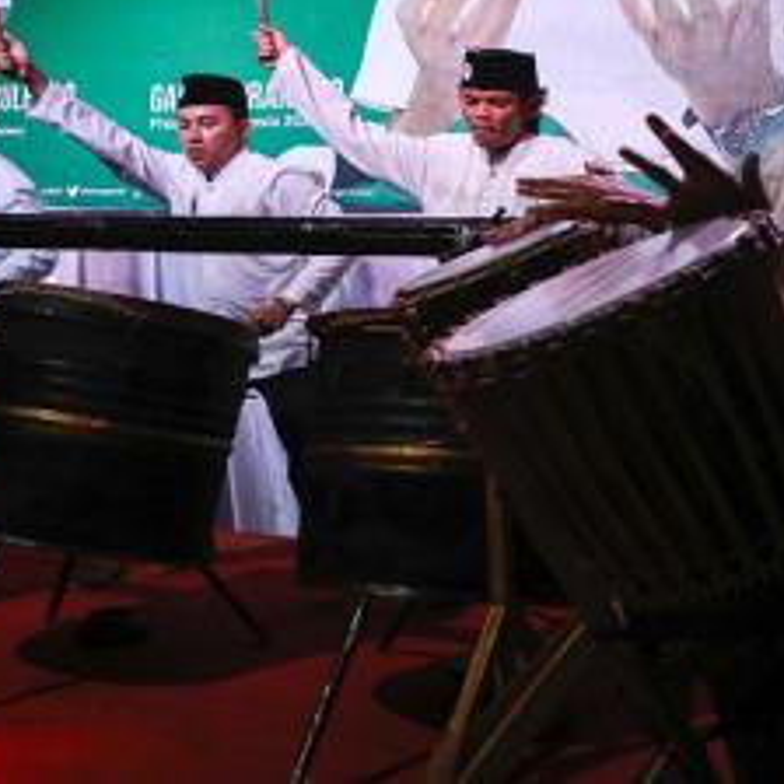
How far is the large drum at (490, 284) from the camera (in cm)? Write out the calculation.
Edges: (408, 332), (604, 228)
True size ≈ 34.6 cm
Size in the image = √((604 - 408)² + (332 - 228)²) = 222 px
Focal length ≈ 1370 px
Depth = focal length × true size / size in the image = 1370 × 34.6 / 222 = 213.5 cm
